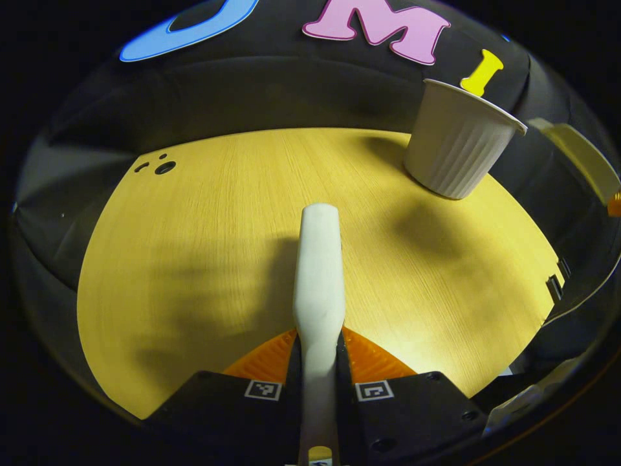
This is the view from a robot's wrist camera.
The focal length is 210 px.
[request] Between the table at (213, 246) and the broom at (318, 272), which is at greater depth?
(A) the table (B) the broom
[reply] A
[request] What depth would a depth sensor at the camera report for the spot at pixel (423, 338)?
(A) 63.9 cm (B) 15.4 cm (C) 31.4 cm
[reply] B
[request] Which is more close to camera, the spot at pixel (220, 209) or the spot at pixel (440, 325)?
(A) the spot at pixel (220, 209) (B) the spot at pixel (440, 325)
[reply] B
